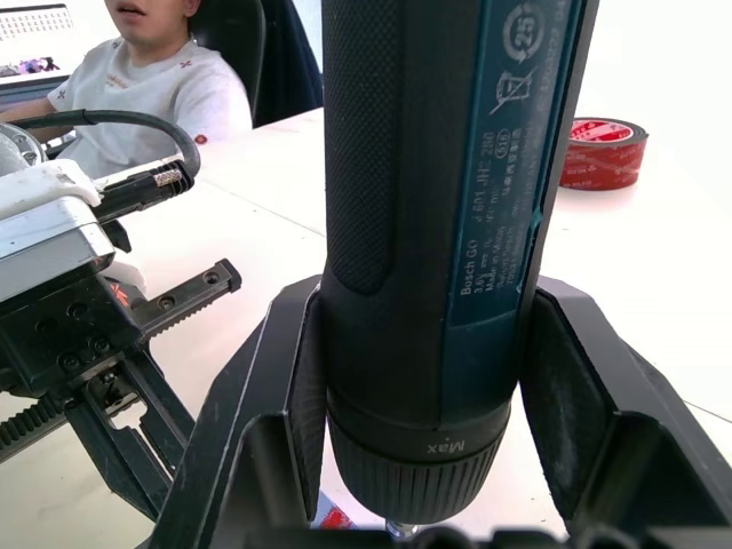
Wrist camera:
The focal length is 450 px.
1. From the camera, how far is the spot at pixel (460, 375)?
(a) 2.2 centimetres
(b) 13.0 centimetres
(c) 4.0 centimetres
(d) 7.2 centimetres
(d)
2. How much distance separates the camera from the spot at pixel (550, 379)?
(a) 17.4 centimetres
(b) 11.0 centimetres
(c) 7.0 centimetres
(c)
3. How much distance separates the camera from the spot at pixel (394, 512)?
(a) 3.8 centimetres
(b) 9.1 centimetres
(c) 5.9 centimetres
(b)
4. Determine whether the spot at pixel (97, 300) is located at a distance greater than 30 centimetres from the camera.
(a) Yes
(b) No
(b)
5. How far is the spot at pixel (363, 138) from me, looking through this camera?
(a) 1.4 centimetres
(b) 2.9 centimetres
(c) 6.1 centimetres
(c)
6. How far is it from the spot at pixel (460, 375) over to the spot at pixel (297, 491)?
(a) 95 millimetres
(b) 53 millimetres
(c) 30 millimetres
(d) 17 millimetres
(c)
